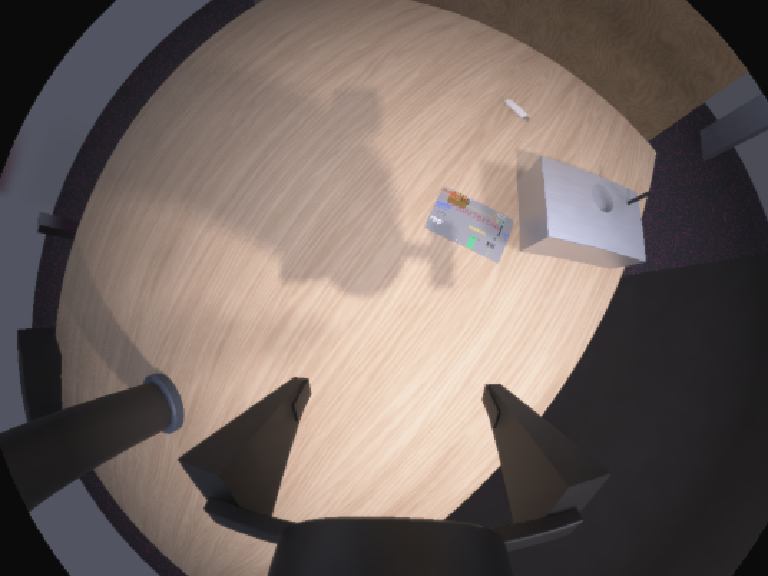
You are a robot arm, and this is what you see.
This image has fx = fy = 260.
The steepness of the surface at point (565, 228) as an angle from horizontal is 0 degrees.
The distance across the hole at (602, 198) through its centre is 3 centimetres.
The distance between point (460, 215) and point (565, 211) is 11 centimetres.
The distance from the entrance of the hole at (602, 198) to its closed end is 1 centimetre.
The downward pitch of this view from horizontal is 83 degrees.
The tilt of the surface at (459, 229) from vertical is 90 degrees.
